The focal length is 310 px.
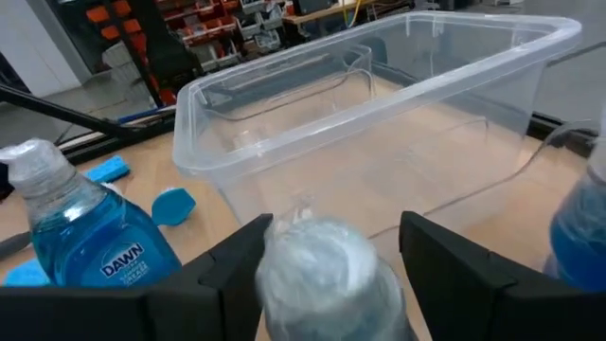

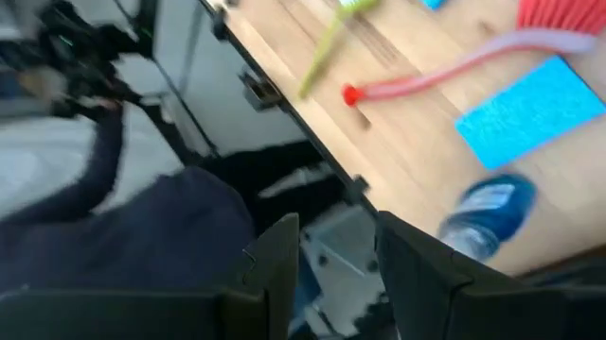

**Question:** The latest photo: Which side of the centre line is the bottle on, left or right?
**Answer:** right

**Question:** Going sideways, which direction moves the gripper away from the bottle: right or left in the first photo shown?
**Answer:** right

